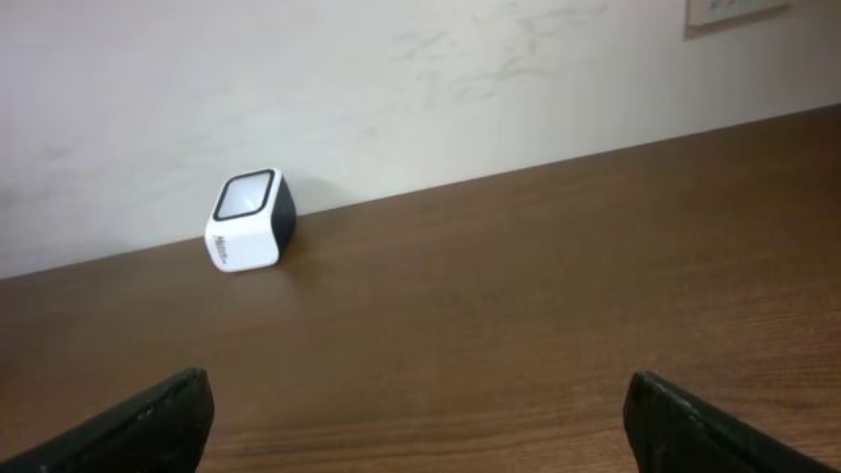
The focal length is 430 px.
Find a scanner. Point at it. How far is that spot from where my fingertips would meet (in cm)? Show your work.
Where the fingertips would meet: pixel (415, 391), depth ~ 9.5 cm
Scanner: pixel (247, 220), depth ~ 51.6 cm
Ahead = object depth - fingertip depth = 51.6 - 9.5 = 42.1 cm
Right of the fingertips ~ -20.5 cm
Down from the fingertips ~ -5.3 cm
Total distance = sqrt(ahead**2 + right**2 + down**2) = sqrt(42.1**2 + (-20.5)**2 + (-5.3)**2) = 47.1 cm
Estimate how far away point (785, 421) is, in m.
0.233
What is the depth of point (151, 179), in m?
0.629
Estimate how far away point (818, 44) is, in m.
0.525
